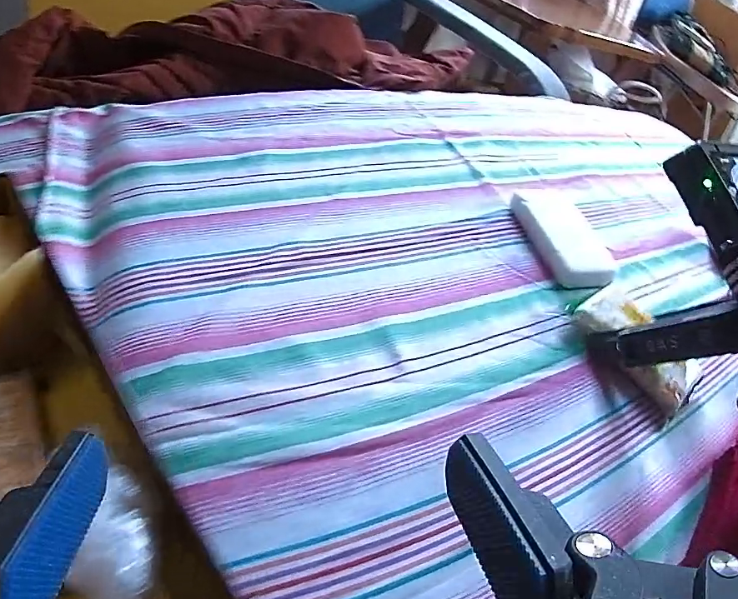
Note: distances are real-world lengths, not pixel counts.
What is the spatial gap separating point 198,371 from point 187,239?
0.333 feet

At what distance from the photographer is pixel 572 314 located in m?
0.343

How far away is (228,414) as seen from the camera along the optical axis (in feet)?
0.758

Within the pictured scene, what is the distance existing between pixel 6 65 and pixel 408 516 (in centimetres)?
58.0

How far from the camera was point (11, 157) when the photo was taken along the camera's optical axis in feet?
1.073

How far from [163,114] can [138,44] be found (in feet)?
0.573

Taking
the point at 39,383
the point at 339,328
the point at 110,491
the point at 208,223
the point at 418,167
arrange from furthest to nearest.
the point at 418,167
the point at 208,223
the point at 339,328
the point at 39,383
the point at 110,491

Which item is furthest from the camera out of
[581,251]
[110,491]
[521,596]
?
[581,251]

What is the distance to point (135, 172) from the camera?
33.7 cm

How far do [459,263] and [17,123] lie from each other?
1.299ft

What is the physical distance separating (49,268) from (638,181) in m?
0.580

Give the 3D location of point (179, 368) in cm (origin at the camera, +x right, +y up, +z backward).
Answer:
(-9.3, -3.5, -24.1)

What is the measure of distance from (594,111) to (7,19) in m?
0.971

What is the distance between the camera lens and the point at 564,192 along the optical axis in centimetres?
45.9

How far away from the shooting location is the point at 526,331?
0.320 metres

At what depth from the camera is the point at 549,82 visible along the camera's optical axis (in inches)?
28.97

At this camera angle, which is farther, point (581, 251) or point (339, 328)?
point (581, 251)

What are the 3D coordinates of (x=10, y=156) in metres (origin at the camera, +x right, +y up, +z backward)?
(-0.285, 0.119, -0.328)

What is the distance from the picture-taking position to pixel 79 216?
31.3 cm

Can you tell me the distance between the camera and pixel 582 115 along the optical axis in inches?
24.30

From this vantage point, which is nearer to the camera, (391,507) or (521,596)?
(521,596)

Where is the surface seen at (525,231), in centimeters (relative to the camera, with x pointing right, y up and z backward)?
(12.6, 5.3, -39.4)

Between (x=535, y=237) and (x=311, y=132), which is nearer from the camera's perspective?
(x=535, y=237)
